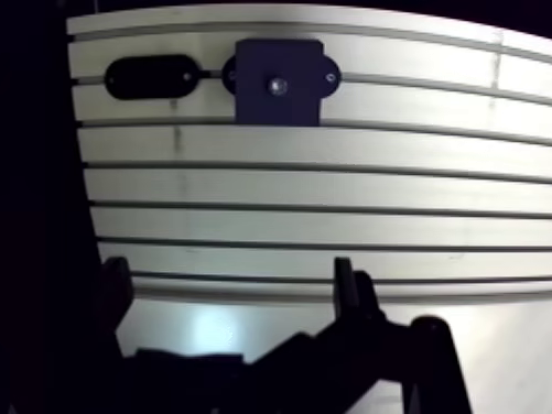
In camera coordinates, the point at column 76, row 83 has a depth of 42.8 cm.
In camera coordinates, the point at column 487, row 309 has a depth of 52.4 cm.
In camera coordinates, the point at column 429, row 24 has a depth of 38.2 cm.
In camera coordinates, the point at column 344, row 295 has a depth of 13.6 cm.
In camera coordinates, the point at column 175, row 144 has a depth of 45.2 cm.
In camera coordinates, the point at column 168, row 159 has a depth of 45.9 cm.
